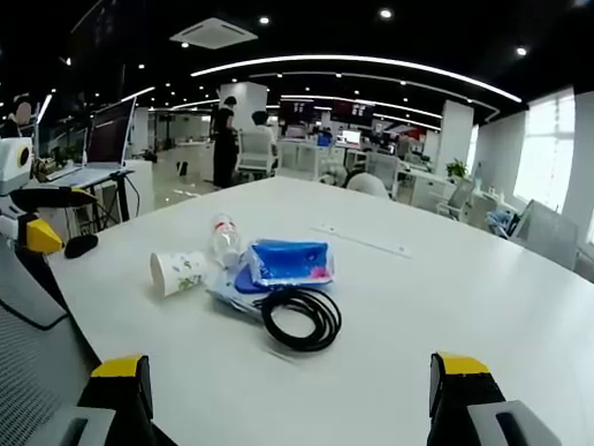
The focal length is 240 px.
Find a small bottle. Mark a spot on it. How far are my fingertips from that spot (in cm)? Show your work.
Where the fingertips would meet: at (309, 352), depth ≈ 12.8 cm
Small bottle: at (223, 240), depth ≈ 44.6 cm
Ahead = object depth - fingertip depth = 44.6 - 12.8 = 31.8 cm
Right of the fingertips ≈ -13.4 cm
Down from the fingertips ≈ -8.1 cm
Total distance = √(ahead² + right² + down²) = √(31.8² + (-13.4)² + (-8.1)²) = 35.4 cm
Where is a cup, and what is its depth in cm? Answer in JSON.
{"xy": [177, 272], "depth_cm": 33.7}
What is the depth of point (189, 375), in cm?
23.6
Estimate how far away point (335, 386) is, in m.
0.244
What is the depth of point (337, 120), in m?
2.957
